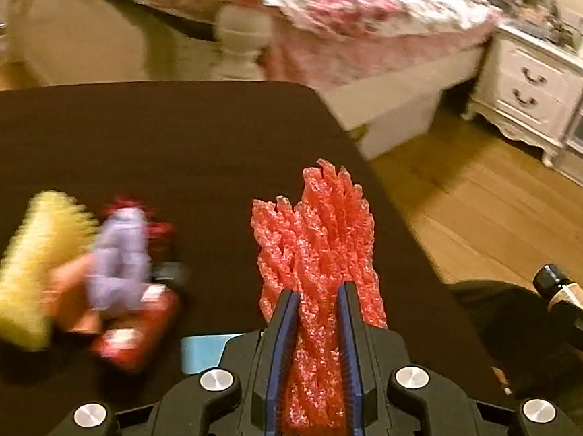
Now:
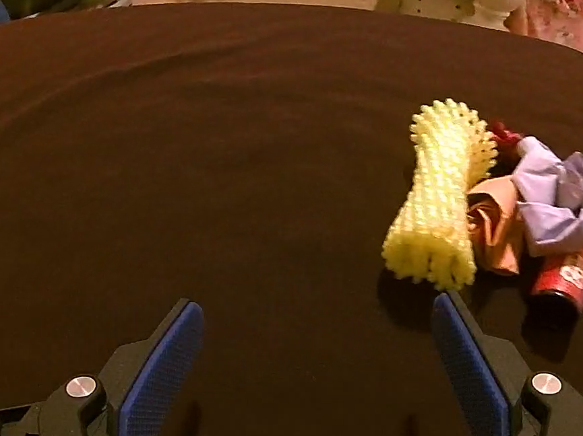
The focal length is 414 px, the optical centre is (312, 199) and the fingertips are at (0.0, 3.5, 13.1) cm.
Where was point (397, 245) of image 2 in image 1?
out of view
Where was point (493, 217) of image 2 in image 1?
[61, 291]
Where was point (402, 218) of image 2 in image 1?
out of view
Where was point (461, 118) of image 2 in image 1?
[49, 208]
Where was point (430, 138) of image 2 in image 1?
[24, 232]
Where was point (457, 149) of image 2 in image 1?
[42, 236]
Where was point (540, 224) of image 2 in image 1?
[95, 294]
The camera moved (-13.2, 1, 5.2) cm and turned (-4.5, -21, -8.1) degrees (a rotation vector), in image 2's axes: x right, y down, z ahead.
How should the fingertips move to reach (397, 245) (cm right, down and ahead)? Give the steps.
Same point in image 1: out of view, so can't triangulate
Depth by eye ~ 14.9 cm
Right of the camera = (x - centre x) * depth / focal length = (397 - 312) * 14.9 / 414 = 3.1 cm
Down from the camera = (y - centre y) * depth / focal length = (245 - 199) * 14.9 / 414 = 1.7 cm
Offset = (right, down, depth) - fingertips = (3.1, 1.7, 14.9) - (0.0, 3.5, 13.1) = (3.1, -1.8, 1.8) cm
Between the fingers? no
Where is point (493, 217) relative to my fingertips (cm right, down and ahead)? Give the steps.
Same point in image 1: (61, 291)
Lens distortion: too large to triangulate
Depth by eye ~ 15.9 cm
Right of the camera ~ 7.5 cm
Down from the camera ~ 0.8 cm
Offset = (right, down, depth) - fingertips = (7.5, 0.8, 15.9) - (0.0, 3.5, 13.1) = (7.5, -2.7, 2.8) cm
Between the fingers? no
